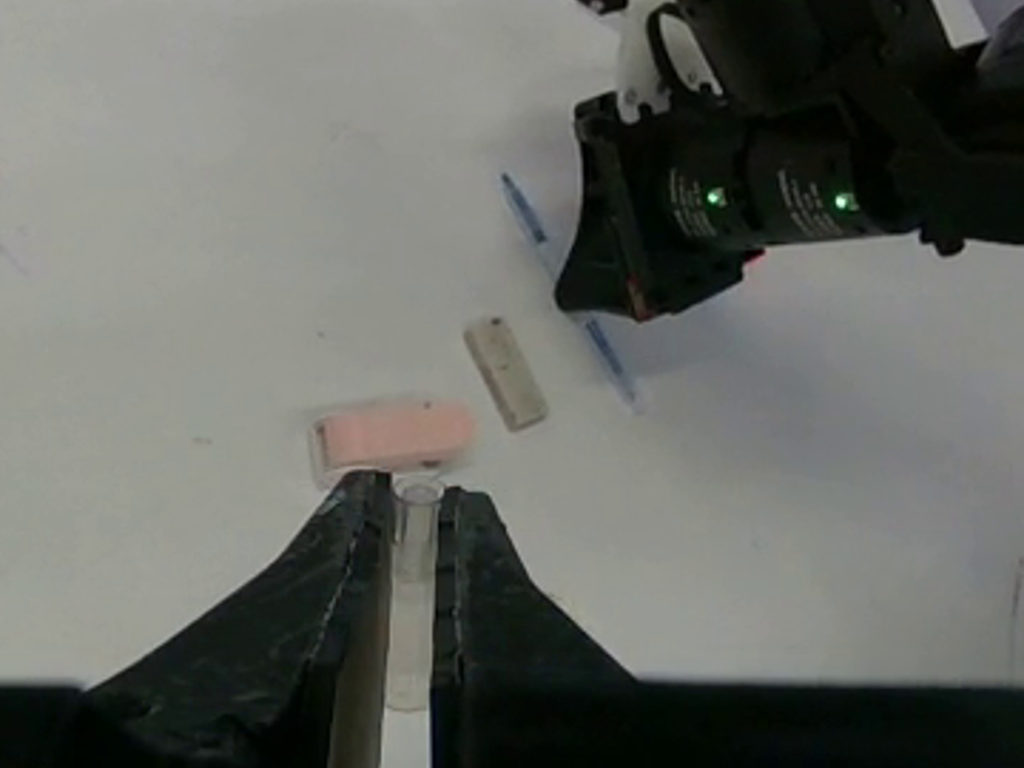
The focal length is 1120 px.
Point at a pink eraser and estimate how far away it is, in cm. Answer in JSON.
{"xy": [419, 433], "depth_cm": 47.5}
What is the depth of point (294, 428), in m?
0.49
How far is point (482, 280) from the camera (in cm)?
56.4
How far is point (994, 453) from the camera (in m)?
0.67
